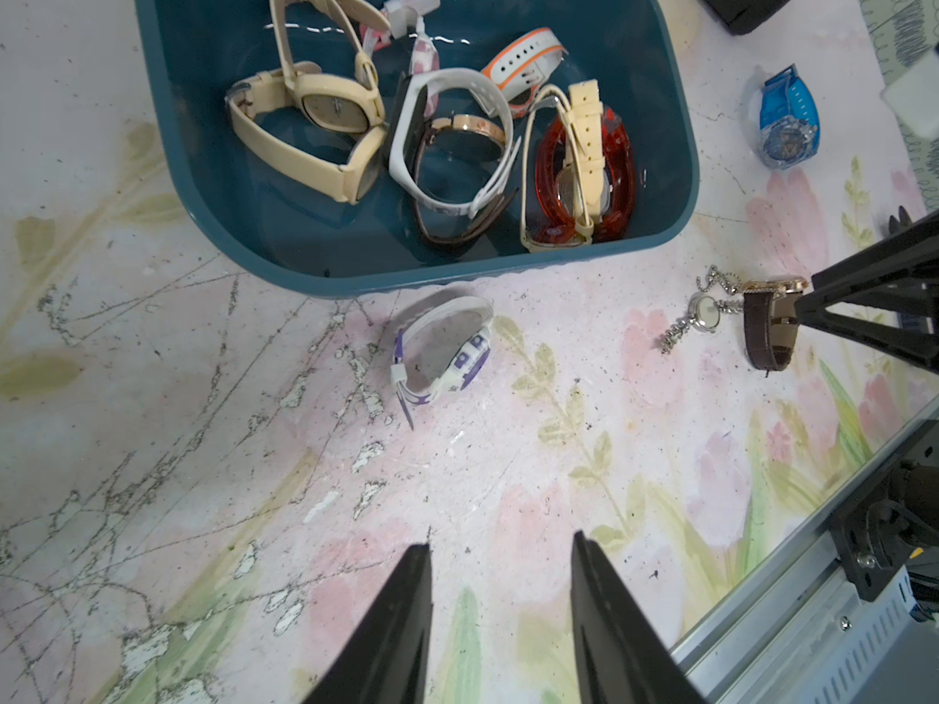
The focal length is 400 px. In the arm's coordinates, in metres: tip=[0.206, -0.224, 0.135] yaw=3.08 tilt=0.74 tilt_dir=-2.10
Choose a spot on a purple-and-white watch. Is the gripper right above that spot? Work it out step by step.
Purple-and-white watch: pixel (469, 358)
Spot straight below the gripper: (413, 485)
Offset right in the picture ≈ 0.019 m
Offset up in the picture ≈ 0.059 m
Picture right, in the arm's axes = (cos(yaw), sin(yaw)) = (cos(3.08), sin(3.08)) = (-0.998, 0.062)
Picture up, in the arm's axes = (-sin(yaw), cos(yaw)) = (-0.062, -0.998)
Move = offset right × picture right + offset up × picture up = 0.019 × (-0.998, 0.062) + 0.059 × (-0.062, -0.998) = (-0.023, -0.058) m
Goal = tip + move = (0.206, -0.224) + (-0.023, -0.058) = (0.183, -0.282) m
Distance to move = √((-0.023)² + (-0.058)²) = 0.062 m
Lined up (within 0.02 m)? 0.062 ≥ 0.02, so no
